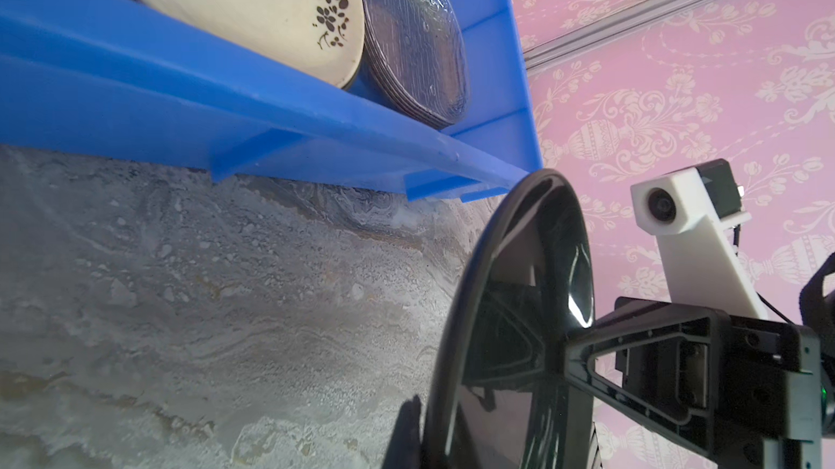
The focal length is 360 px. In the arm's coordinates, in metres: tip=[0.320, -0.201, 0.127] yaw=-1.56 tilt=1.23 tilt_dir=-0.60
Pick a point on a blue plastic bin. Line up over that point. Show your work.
Blue plastic bin: pixel (57, 67)
Spot straight below the gripper: (200, 405)
Gap right in the image: about -0.086 m
Gap up in the image: about 0.053 m
Image right, in the arm's axes = (cos(yaw), sin(yaw)) = (cos(-1.56), sin(-1.56)) = (0.011, -1.000)
Image up, in the arm's axes = (-sin(yaw), cos(yaw)) = (1.000, 0.011)
Move = gap right * image right + gap up * image up = -0.086 * (0.011, -1.000) + 0.053 * (1.000, 0.011) = (0.052, 0.087) m
New position = tip + move = (0.320, -0.201) + (0.052, 0.087) = (0.372, -0.114) m
Length of the move = sqrt(0.052^2 + 0.087^2) = 0.101 m
Lined up before the move (within 0.02 m)? 0.101 >= 0.02, so no
